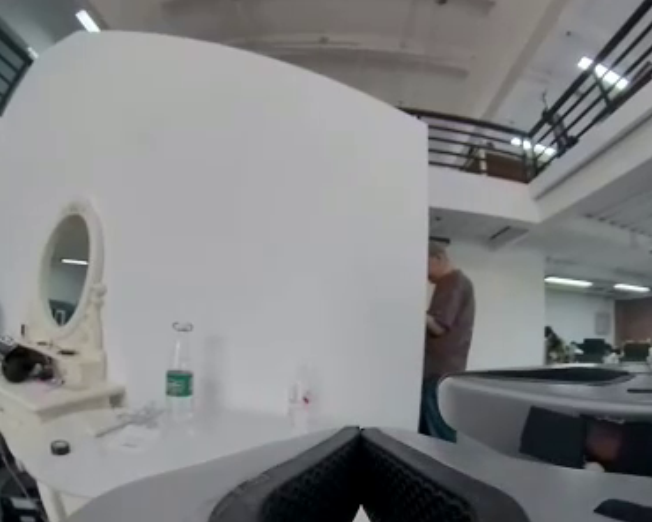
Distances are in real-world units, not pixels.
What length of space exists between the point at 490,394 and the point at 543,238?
165.40 inches

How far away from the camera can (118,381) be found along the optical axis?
0.942 m

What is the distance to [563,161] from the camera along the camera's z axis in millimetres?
1935

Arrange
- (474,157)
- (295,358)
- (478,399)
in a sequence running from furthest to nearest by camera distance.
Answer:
(474,157)
(295,358)
(478,399)

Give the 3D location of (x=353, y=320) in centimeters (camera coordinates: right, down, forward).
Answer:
(9.4, 20.5, 90.4)

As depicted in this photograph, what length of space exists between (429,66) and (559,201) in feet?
12.464

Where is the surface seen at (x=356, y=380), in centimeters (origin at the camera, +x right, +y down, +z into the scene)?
(10.2, 41.0, 85.5)

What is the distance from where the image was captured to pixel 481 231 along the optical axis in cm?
328.6

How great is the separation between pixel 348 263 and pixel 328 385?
437mm

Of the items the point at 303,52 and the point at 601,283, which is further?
the point at 303,52

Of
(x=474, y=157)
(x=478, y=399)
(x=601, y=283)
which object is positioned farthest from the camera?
(x=601, y=283)

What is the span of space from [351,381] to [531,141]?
3626 millimetres

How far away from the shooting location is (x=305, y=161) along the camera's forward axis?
3.482 feet

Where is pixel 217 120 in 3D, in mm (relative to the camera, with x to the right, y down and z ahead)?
(-504, -653, 1159)

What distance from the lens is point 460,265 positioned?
3.346 meters

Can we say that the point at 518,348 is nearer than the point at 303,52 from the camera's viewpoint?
Yes

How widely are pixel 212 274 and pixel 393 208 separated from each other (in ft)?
2.401

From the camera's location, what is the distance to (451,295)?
1332 millimetres

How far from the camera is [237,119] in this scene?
1.148m

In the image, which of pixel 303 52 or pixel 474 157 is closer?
pixel 474 157

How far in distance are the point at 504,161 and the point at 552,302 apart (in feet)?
9.242

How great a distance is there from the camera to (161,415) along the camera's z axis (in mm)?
708

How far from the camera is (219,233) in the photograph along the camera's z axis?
1.027 metres
